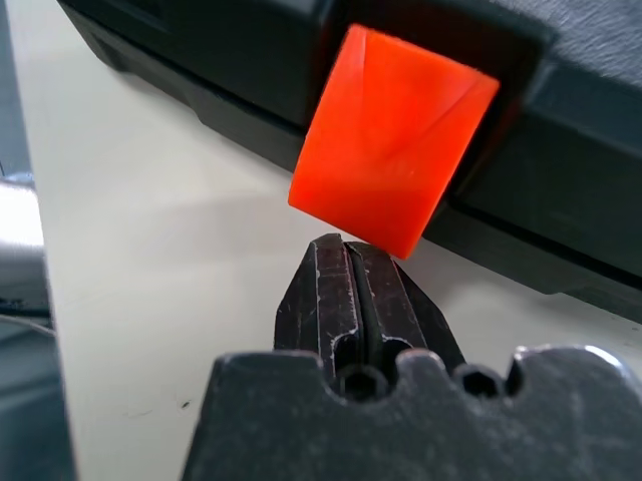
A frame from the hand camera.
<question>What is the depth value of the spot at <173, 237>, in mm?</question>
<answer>122 mm</answer>
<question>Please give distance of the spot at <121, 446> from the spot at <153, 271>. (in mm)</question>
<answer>47 mm</answer>
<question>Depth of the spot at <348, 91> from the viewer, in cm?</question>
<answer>7.4 cm</answer>
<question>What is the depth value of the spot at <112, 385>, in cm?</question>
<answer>10.4 cm</answer>
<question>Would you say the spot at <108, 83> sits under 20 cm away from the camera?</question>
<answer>Yes</answer>
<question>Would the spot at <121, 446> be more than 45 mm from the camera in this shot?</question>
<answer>Yes</answer>
